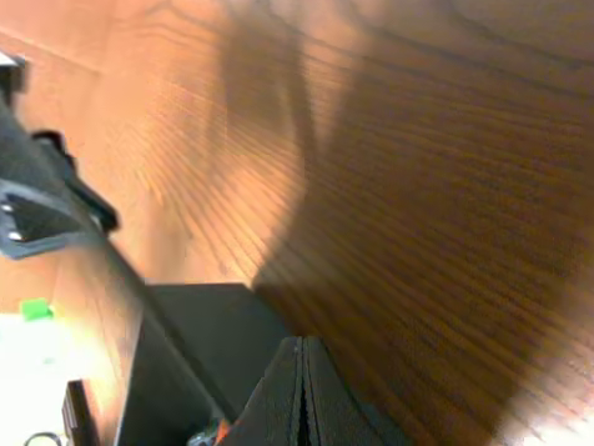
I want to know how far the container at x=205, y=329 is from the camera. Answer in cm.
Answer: 26.2 centimetres
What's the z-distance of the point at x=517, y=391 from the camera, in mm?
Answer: 172 millimetres
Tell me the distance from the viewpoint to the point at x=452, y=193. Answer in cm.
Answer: 20.4 centimetres
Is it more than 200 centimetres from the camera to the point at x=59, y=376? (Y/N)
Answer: N
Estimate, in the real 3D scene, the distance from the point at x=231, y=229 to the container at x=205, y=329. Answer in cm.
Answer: 12.2 centimetres
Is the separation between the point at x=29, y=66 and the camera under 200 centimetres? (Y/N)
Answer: Y
